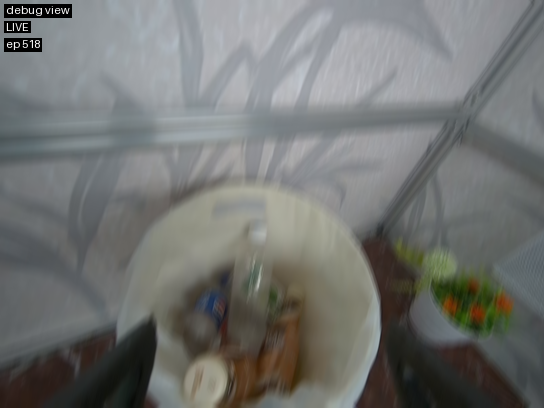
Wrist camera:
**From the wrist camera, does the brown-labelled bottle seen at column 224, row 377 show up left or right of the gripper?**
left

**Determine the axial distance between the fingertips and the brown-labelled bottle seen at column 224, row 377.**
4.2 cm

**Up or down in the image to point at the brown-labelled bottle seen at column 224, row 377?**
down

